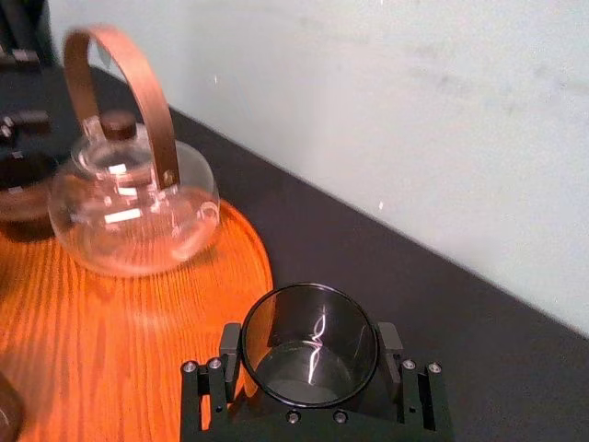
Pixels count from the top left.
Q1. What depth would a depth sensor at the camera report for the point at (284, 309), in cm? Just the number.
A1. 19.7

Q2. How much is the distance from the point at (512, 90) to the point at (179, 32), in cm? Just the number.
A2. 44.6

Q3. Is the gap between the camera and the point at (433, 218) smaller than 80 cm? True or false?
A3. True.

